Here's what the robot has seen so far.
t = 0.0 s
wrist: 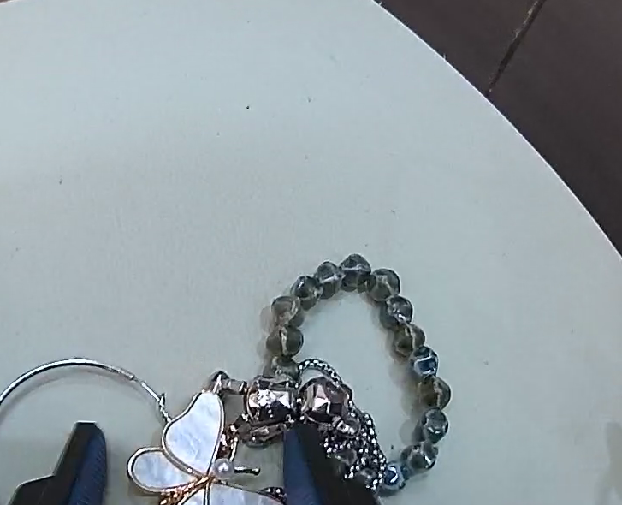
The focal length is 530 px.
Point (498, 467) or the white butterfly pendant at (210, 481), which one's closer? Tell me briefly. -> Looks like the white butterfly pendant at (210, 481).
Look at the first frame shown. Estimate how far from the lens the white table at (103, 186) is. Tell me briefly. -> It's 6.2 inches away.
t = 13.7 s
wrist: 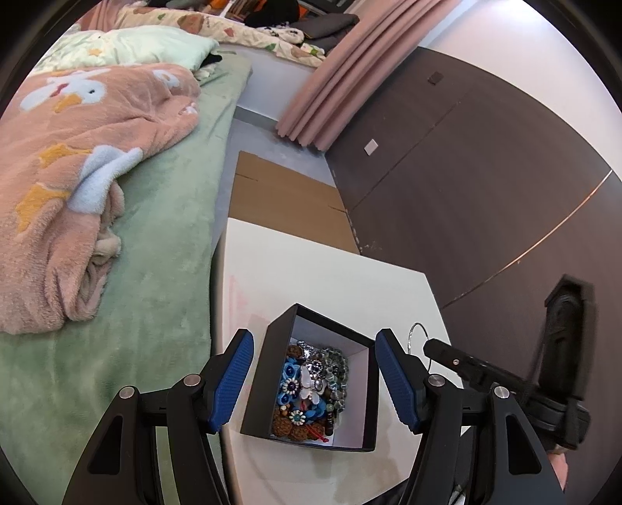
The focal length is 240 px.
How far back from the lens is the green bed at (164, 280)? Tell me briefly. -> The camera is 8.0 inches from the green bed at (164, 280).
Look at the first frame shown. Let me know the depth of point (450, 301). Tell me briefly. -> 6.9 inches.
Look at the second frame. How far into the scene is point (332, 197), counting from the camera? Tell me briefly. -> Depth: 55.6 inches.
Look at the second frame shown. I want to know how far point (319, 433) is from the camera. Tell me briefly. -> Somewhere near 7.0 inches.
